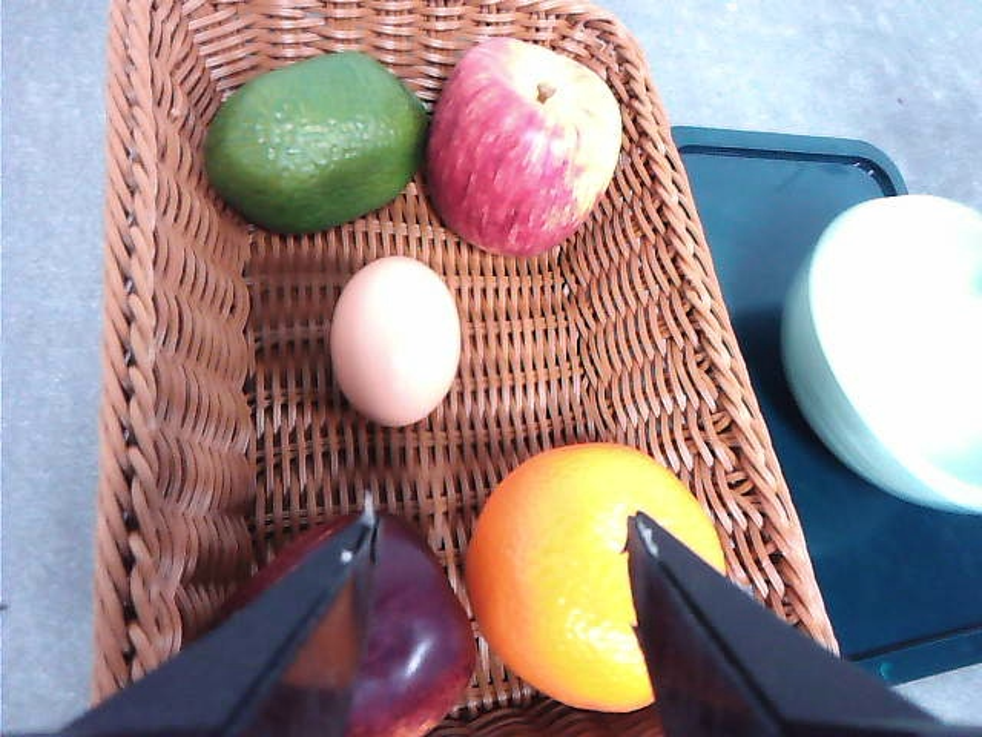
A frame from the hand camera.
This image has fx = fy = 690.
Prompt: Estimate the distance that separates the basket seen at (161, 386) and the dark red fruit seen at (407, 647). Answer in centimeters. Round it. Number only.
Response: 9

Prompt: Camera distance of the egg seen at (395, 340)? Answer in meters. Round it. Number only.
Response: 0.22

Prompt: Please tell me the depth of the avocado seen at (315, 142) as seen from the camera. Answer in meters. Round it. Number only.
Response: 0.23

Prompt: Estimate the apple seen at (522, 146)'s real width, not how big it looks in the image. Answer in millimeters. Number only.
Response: 68

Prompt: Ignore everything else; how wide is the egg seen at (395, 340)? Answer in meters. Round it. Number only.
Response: 0.04

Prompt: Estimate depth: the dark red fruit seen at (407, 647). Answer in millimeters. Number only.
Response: 170

